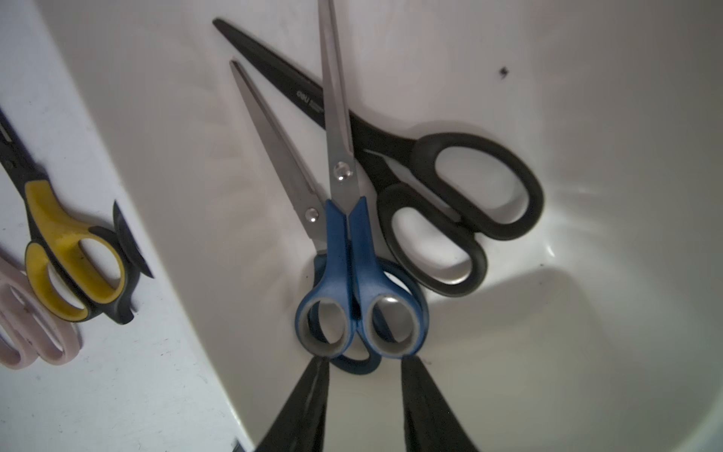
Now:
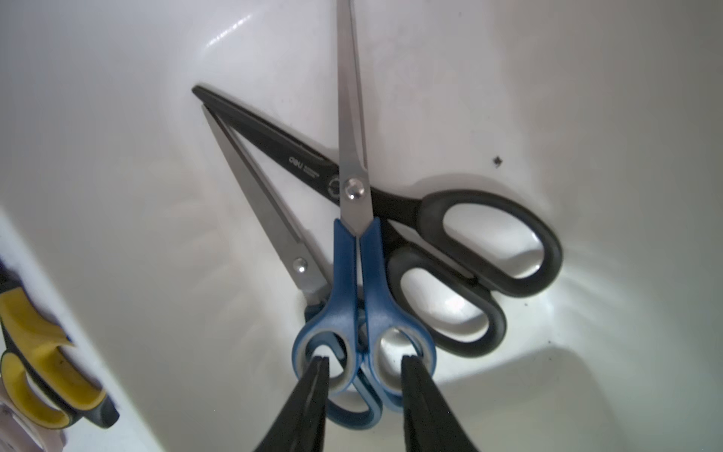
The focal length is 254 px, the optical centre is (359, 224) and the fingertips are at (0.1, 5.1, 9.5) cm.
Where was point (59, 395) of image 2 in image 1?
[79, 287]
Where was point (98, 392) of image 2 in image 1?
[115, 288]
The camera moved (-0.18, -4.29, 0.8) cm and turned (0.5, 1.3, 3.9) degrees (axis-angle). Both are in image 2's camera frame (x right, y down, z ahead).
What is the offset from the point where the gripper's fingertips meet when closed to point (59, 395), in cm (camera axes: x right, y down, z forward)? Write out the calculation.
Match in image 1: (79, 287)
Lens distortion: small, but non-square pixels can throw off triangulation
Estimated depth: about 14.8 cm
Right of the camera: about -17.6 cm
Down from the camera: about 9.3 cm
Offset = (right, down, depth) - fingertips = (-17.6, 9.3, 14.8) - (0.1, 5.1, 9.5) = (-17.7, 4.2, 5.3) cm
Would the fingertips close on that exact spot? no
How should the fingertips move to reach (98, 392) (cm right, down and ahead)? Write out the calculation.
Match in image 1: (115, 288)
Lens distortion: small, but non-square pixels can throw off triangulation
Estimated depth: about 15.6 cm
Right of the camera: about -16.1 cm
Down from the camera: about 9.6 cm
Offset = (right, down, depth) - fingertips = (-16.1, 9.6, 15.6) - (0.1, 5.1, 9.5) = (-16.2, 4.5, 6.1) cm
Would the fingertips close on that exact spot? no
